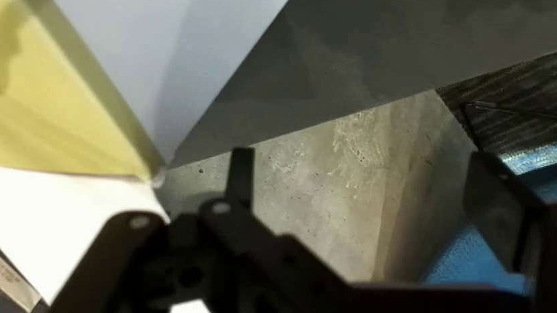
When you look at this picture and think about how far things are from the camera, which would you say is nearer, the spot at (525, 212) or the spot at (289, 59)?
spot at (525, 212)
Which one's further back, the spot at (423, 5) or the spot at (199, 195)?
spot at (199, 195)
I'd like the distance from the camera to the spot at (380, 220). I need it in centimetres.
112.1
